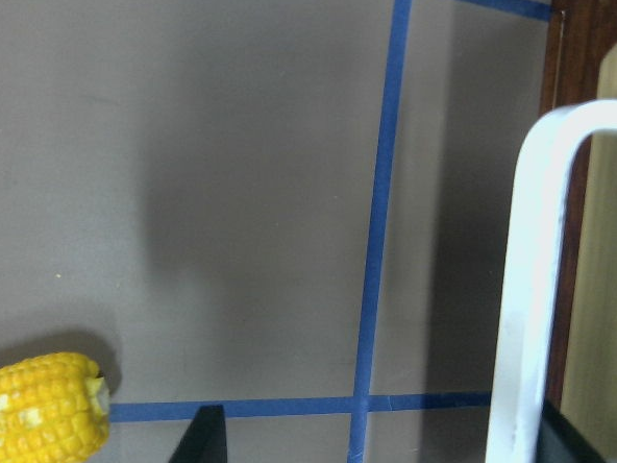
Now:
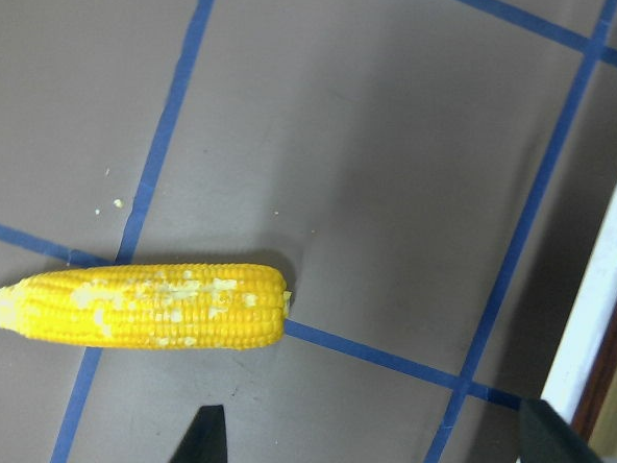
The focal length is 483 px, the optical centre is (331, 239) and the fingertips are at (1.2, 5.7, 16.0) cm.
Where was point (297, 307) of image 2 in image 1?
[129, 385]
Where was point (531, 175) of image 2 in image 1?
[371, 144]
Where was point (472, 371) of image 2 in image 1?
[367, 384]
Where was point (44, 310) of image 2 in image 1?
out of view
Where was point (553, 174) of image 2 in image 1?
[397, 137]
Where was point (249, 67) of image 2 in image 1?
out of view
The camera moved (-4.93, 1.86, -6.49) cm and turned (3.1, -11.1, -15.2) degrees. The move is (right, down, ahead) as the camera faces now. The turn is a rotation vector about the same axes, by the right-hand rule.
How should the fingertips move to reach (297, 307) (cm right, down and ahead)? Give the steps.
In image 1: (129, 385)
Lens distortion: small
With the camera's turn undone = (129, 385) rotated by (-3.1, 11.1, 15.2) degrees = (197, 360)
Disparity in x = 197 - 297 = -100 px
Pixels from centre = 197 - 331 = -134 px
Depth = (focal length * move right - pixels from centre * move ahead) / disparity = (483 * (-4.93) - (-134) * (-6.49)) / (-100) = (-2381.19 - 869.66) / (-100) = -3250.85 / (-100) = 32.5 cm
Right of the camera = (x - centre x) * depth / focal length = (297 - 331) * 32.5 / 483 = -2.3 cm
Down from the camera = (y - centre y) * depth / focal length = (307 - 239) * 32.5 / 483 = 4.6 cm
From the fingertips = (right, down, depth) - fingertips = (-2.3, 4.6, 32.5) - (1.2, 5.7, 16.0) = (-3.5, -1.1, 16.5) cm
Would the fingertips close on that exact spot? no
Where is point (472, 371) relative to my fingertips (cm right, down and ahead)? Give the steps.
In image 1: (367, 384)
Lens distortion: small
With the camera's turn undone = (367, 384) rotated by (-3.1, 11.1, 15.2) degrees = (419, 434)
Disparity in y = 434 - 371 = 63 px
Pixels from centre = 434 - 239 = 195 px
Depth = (focal length * move down - pixels from centre * move ahead) / disparity = (483 * 1.86 - 195 * (-6.49)) / 63 = (898.38 - (-1265.55)) / 63 = 2163.93 / 63 = 34.3 cm
Right of the camera = (x - centre x) * depth / focal length = (472 - 331) * 34.3 / 483 = 10.0 cm
Down from the camera = (y - centre y) * depth / focal length = (371 - 239) * 34.3 / 483 = 9.4 cm
From the fingertips = (right, down, depth) - fingertips = (10.0, 9.4, 34.3) - (1.2, 5.7, 16.0) = (8.8, 3.7, 18.3) cm
Would the fingertips close on that exact spot? no
